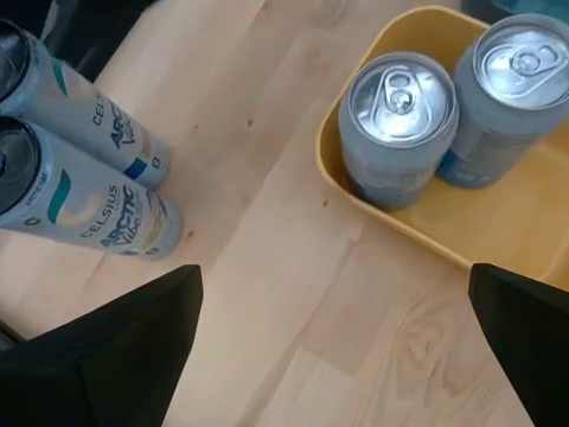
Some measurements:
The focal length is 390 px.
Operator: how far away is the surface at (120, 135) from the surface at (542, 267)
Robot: about 32.3 centimeters
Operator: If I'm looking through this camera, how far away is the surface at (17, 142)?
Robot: about 19.6 centimeters
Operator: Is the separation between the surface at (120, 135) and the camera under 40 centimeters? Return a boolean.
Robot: true
